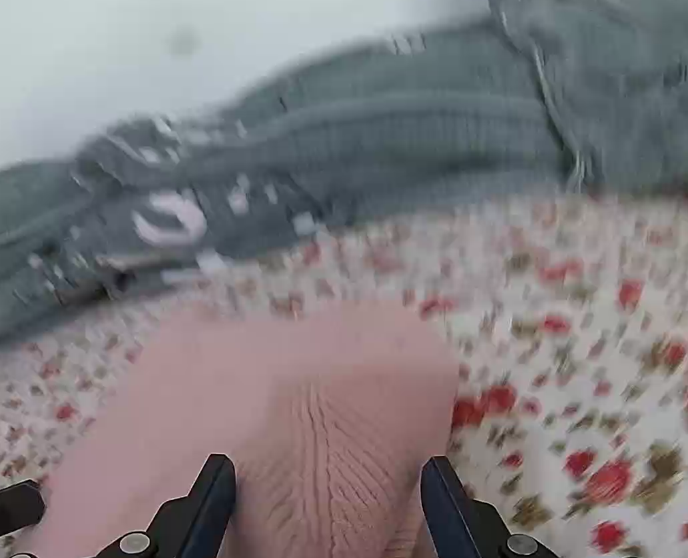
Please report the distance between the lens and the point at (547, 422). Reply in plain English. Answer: The point at (547, 422) is at a depth of 16.4 cm.
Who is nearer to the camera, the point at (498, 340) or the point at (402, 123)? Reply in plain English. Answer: Weighing the point at (498, 340) against the point at (402, 123) for camera distance, the nearer is the point at (498, 340).
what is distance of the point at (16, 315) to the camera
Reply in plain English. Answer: The distance between the camera and the point at (16, 315) comes out to 52.8 cm.
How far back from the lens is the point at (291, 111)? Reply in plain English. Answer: From the lens, the point at (291, 111) is about 45.2 cm away.
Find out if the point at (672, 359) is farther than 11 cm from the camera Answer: Yes.
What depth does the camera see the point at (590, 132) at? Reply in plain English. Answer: The point at (590, 132) has a depth from the camera of 34.8 cm.
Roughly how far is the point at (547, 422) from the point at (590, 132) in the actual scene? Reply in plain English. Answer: The straight-line distance between the point at (547, 422) and the point at (590, 132) is 32.9 cm.
